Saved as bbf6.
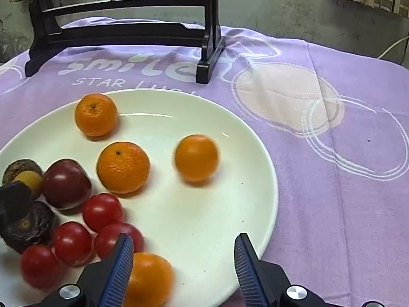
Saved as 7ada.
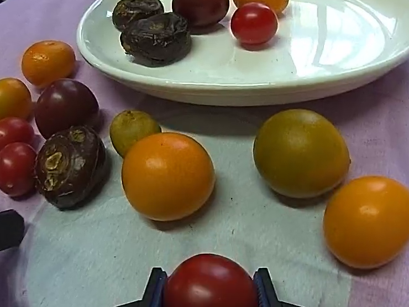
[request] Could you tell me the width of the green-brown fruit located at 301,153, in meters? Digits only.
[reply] 0.038
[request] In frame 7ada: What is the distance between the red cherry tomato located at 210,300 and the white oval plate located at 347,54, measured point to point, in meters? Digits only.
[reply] 0.182
